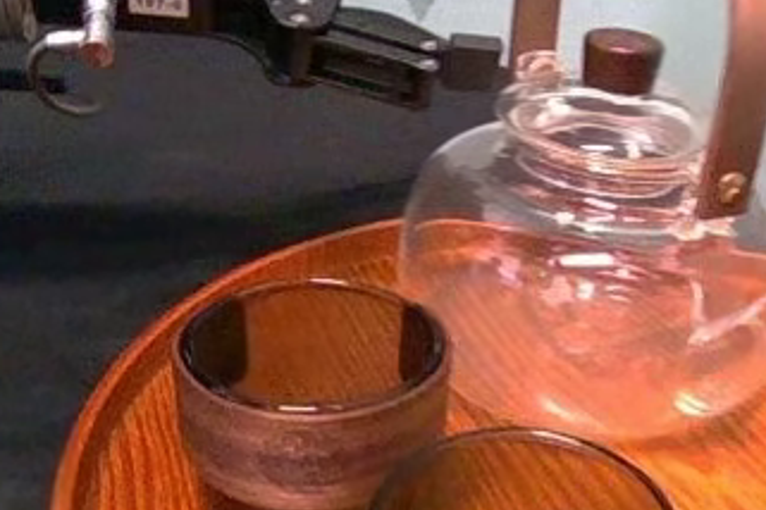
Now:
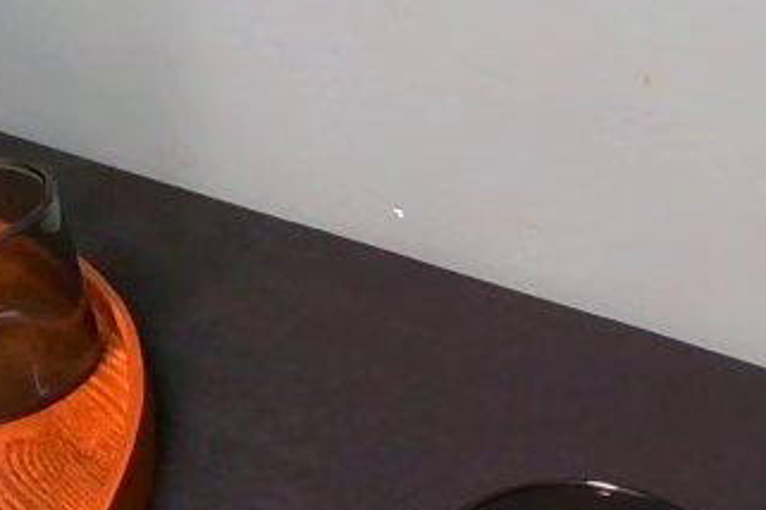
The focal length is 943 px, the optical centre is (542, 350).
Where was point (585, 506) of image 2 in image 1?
out of view
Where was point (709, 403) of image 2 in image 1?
out of view
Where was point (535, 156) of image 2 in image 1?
out of view
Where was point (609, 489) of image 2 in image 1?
out of view
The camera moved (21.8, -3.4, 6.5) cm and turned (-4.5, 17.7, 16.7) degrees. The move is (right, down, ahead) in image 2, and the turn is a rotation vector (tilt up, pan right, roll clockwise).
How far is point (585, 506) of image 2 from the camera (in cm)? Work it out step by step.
Match in image 1: out of view, so can't triangulate
Depth ≈ 19.5 cm
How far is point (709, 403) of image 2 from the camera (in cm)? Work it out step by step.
Match in image 1: out of view, so can't triangulate
Depth ≈ 31.9 cm
